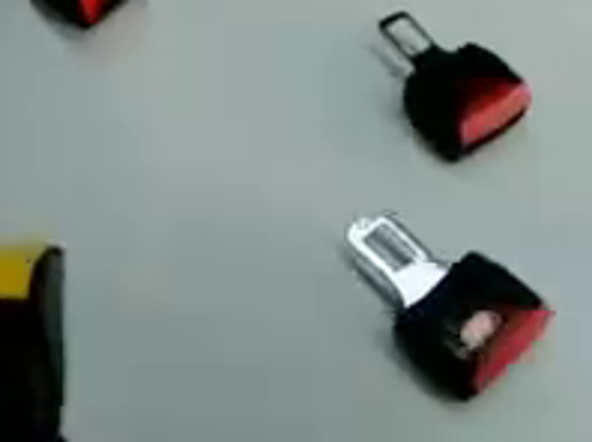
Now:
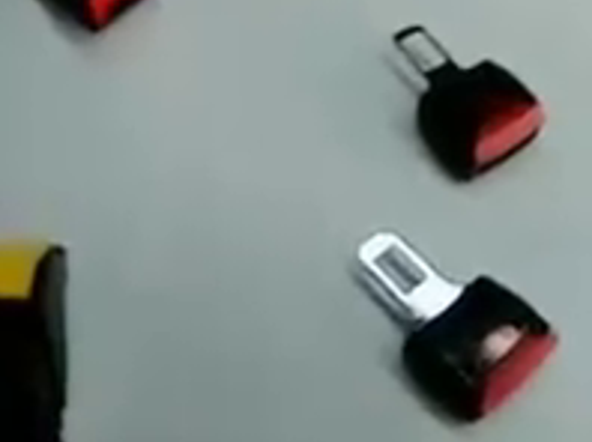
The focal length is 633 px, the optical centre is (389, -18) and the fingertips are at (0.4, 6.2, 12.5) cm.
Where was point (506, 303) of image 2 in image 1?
[497, 279]
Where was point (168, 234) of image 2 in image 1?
[162, 226]
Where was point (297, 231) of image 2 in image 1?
[288, 219]
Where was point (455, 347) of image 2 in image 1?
[446, 326]
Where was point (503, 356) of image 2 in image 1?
[492, 335]
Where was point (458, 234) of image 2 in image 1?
[448, 213]
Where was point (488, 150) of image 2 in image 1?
[475, 130]
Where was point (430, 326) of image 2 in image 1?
[418, 306]
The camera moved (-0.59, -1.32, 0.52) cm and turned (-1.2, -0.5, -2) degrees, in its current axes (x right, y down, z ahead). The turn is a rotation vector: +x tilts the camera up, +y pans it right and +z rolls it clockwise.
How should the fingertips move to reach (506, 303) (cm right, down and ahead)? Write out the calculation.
Match in image 1: (497, 279)
Lens distortion: too large to triangulate
Depth ≈ 21.9 cm
Right of the camera ≈ 4.5 cm
Down from the camera ≈ 12.4 cm
Offset = (right, down, depth) − fingertips = (4.5, 12.4, 21.9) − (0.4, 6.2, 12.5) = (4.1, 6.2, 9.4) cm
Between the fingers? no
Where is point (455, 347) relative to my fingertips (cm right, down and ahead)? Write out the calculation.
Match in image 1: (446, 326)
Lens distortion: too large to triangulate
Depth ≈ 20.8 cm
Right of the camera ≈ 2.5 cm
Down from the camera ≈ 13.7 cm
Offset = (right, down, depth) − fingertips = (2.5, 13.7, 20.8) − (0.4, 6.2, 12.5) = (2.1, 7.5, 8.3) cm
Between the fingers? no
